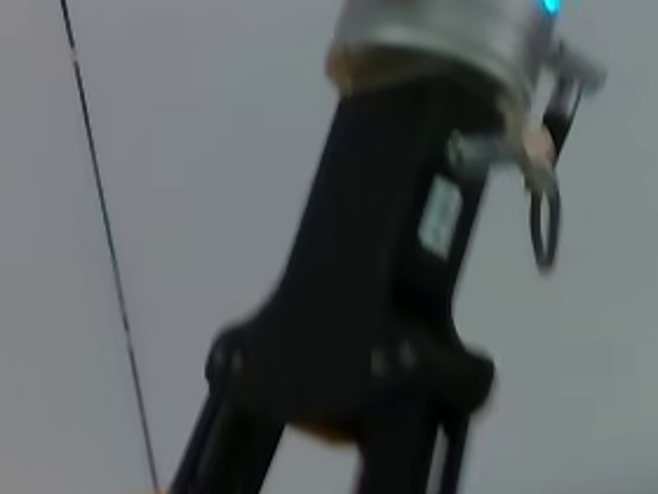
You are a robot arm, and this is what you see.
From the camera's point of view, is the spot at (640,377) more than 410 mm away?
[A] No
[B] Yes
[B]
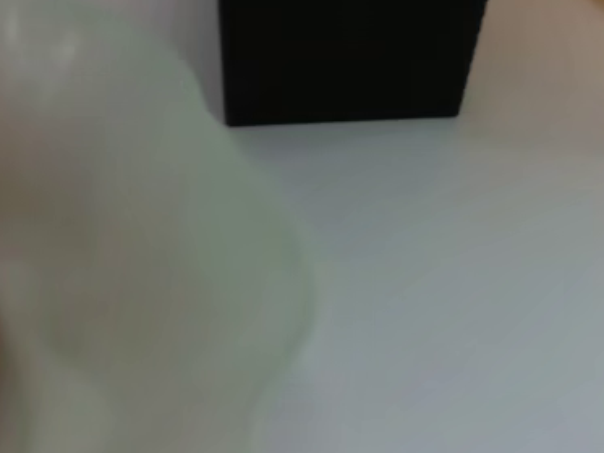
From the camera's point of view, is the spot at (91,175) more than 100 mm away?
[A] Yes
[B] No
[A]
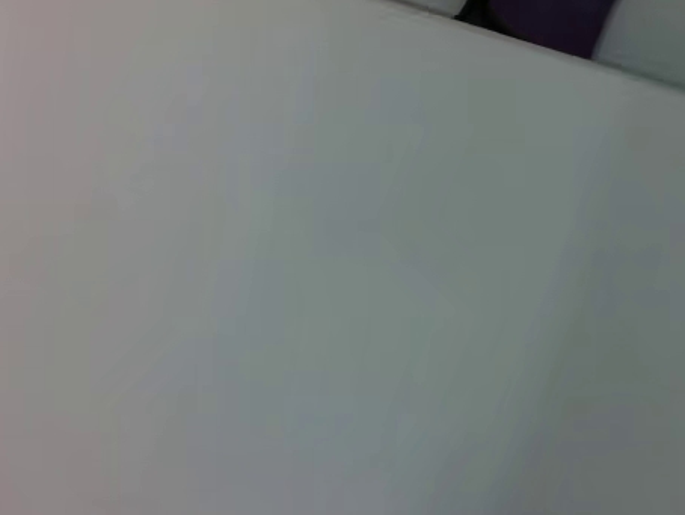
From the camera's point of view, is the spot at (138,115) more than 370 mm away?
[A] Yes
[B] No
[B]
